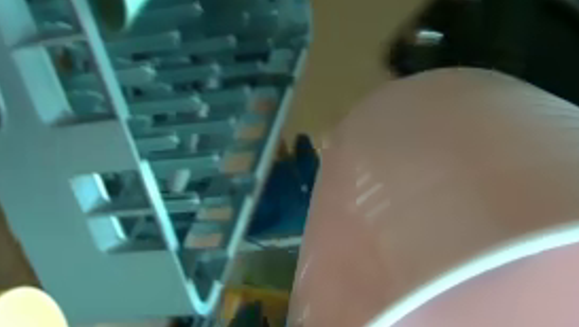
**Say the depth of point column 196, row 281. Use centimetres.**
49.5

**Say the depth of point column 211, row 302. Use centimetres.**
48.2

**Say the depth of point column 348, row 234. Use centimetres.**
8.7

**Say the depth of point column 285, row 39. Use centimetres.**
77.5

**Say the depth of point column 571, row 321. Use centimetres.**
12.0

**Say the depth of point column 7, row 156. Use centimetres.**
40.5

